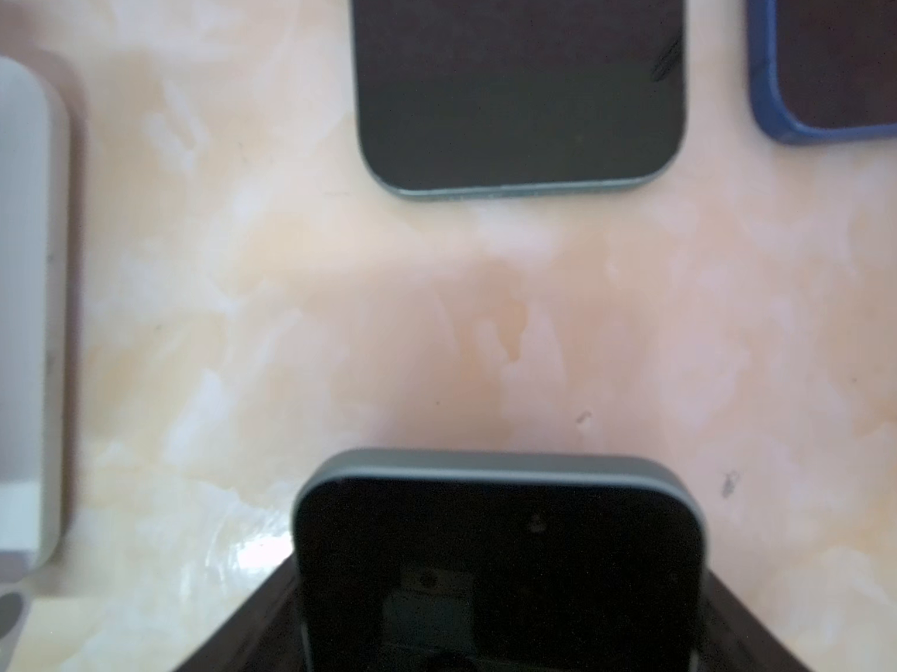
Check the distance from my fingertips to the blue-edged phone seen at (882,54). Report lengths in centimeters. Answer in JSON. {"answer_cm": 13.3}
